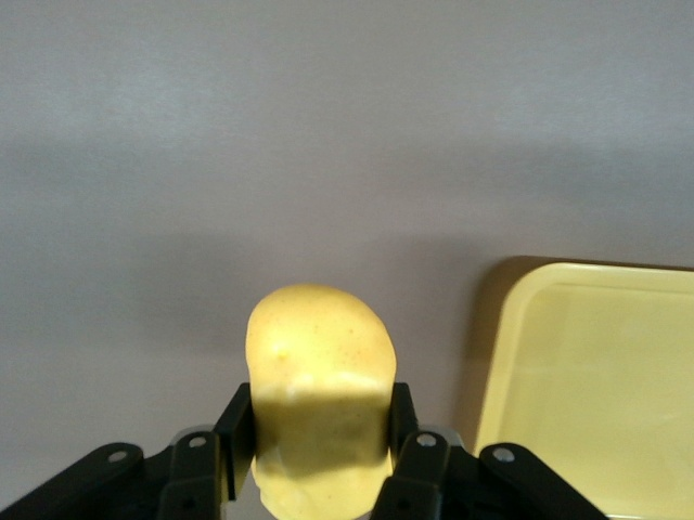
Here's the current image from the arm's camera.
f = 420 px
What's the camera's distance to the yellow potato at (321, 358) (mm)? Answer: 133mm
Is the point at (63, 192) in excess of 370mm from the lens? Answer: no
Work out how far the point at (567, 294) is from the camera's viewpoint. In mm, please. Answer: 302mm
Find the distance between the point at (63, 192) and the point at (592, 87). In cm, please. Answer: 36.0cm
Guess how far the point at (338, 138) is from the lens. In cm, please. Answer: 27.6cm
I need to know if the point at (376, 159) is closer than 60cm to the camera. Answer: yes
